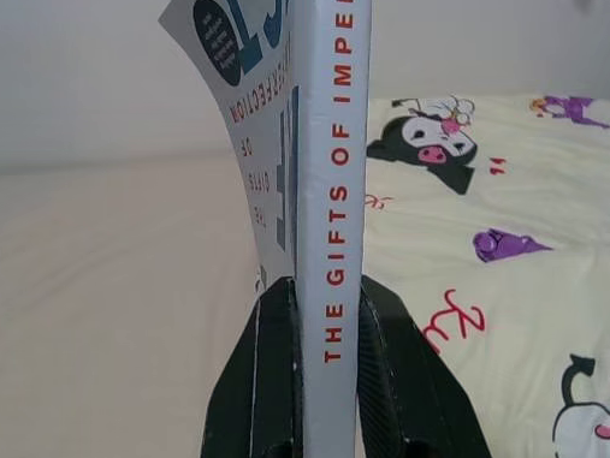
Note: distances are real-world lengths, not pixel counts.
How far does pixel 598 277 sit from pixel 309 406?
0.453 m

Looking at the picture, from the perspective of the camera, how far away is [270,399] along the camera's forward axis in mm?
70

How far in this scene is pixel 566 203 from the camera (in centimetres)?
65.3

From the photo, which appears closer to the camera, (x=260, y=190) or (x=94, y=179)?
(x=260, y=190)

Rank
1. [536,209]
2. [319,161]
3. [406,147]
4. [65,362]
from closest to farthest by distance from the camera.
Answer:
[319,161] < [65,362] < [536,209] < [406,147]

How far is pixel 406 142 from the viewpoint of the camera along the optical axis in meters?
0.800

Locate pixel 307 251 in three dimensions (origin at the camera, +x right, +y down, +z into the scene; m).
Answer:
(0.000, 0.004, 0.083)

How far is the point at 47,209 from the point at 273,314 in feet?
2.834

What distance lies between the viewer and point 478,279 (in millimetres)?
459

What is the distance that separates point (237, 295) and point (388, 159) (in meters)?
0.330

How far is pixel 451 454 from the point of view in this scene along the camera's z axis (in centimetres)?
6.5

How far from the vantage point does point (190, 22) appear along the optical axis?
0.177 m

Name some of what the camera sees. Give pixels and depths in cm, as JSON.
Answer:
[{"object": "grey paperback book", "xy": [324, 185], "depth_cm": 8.4}]

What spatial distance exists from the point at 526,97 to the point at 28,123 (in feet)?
2.994

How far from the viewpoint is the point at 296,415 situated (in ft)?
0.230

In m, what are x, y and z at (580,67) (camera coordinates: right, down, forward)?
(0.516, -0.303, 0.923)

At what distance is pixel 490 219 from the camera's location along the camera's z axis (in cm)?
63.8

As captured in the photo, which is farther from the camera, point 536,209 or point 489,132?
point 489,132
